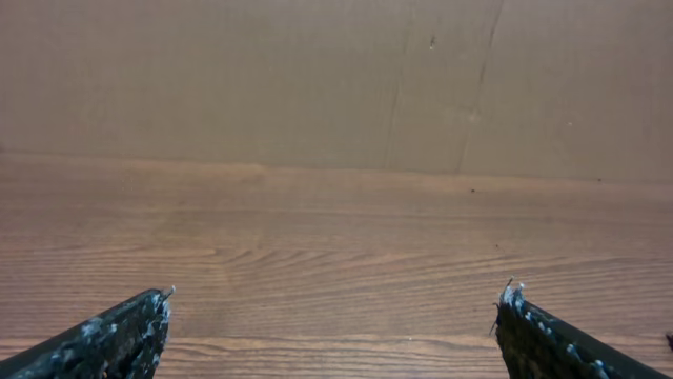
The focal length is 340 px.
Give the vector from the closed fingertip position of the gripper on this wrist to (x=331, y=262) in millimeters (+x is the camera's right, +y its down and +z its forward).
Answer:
(-6, 49, 298)

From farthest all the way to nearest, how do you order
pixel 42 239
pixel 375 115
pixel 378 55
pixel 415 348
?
1. pixel 375 115
2. pixel 378 55
3. pixel 42 239
4. pixel 415 348

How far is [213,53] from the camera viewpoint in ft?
1.765

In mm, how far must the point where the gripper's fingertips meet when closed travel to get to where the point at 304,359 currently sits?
216

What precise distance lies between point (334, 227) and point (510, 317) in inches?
14.67

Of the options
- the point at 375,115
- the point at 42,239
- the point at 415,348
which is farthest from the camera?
the point at 375,115

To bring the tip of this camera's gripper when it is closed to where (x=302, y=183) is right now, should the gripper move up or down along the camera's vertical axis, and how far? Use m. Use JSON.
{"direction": "up", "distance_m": 0.045}

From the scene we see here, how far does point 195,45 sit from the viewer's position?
20.89 inches

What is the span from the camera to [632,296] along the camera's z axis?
1.257 ft

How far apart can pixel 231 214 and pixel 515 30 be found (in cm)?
53.9

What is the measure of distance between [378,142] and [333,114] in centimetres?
9.7

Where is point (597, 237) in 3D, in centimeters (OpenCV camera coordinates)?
(37.7, 6.8, 49.1)

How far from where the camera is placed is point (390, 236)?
0.451 metres

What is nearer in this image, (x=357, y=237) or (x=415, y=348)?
(x=415, y=348)

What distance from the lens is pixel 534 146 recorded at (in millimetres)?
656

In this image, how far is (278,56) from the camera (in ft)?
1.796

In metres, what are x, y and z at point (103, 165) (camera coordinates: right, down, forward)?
(-0.393, -0.041, 0.568)

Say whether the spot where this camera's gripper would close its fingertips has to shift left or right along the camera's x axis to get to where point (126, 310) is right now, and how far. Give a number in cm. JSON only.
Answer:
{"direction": "left", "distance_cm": 4.8}

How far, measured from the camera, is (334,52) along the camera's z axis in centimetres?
55.2

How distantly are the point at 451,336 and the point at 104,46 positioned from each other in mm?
621

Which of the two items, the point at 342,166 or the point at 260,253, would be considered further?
the point at 342,166

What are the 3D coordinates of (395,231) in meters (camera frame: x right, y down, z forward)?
(0.078, 0.055, 0.462)

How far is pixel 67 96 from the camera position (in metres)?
0.549

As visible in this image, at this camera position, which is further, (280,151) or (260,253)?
(280,151)

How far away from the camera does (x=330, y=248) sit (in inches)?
16.44

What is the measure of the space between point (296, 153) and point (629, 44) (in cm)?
61.0

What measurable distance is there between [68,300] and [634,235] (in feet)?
2.355
